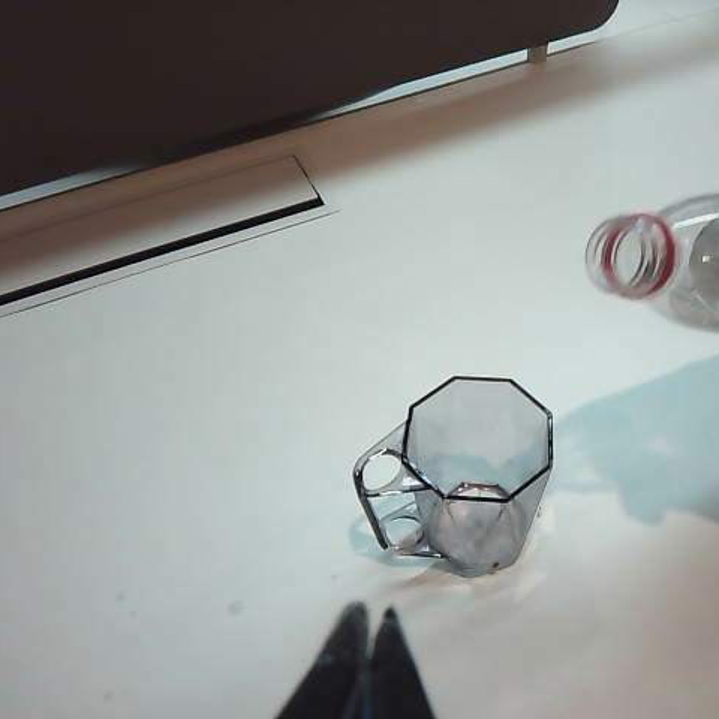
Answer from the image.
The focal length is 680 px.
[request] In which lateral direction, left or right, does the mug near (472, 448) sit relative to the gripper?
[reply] Right, as far as I can tell.
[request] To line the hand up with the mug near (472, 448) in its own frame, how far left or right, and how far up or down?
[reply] It's 2.7 cm to the right and 17.7 cm down.
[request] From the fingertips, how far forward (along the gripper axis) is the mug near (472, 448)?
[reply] Estimated 28.4 cm.
